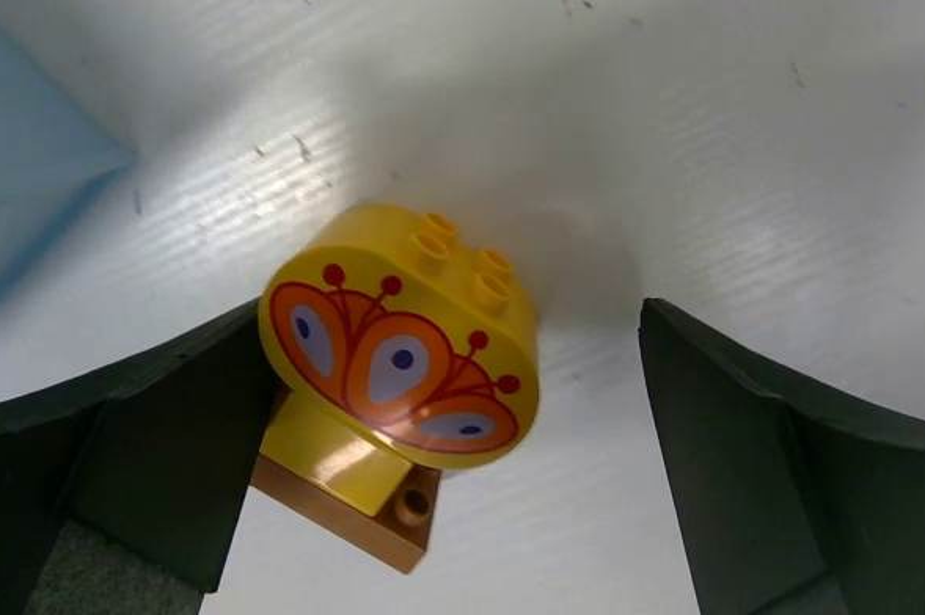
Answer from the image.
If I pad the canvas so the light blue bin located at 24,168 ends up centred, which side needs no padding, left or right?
Right
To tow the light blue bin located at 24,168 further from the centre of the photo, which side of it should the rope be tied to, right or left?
Left
